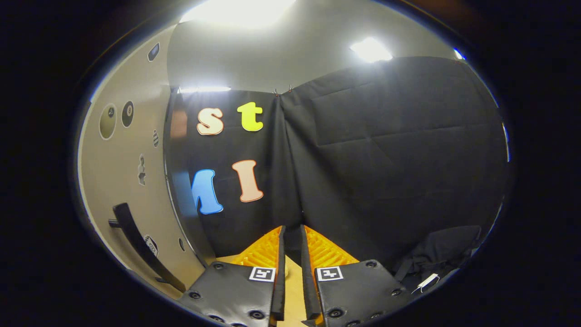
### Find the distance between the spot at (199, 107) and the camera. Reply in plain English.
Seen from the camera, the spot at (199, 107) lies at a depth of 0.755 metres.

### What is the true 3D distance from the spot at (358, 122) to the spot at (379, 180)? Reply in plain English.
Straight-line distance, the spot at (358, 122) to the spot at (379, 180): 0.370 metres.

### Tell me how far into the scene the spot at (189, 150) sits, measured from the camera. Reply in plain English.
In this image, the depth of the spot at (189, 150) is roughly 0.698 metres.

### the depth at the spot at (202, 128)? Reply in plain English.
From the lens, the spot at (202, 128) is about 0.761 metres away.

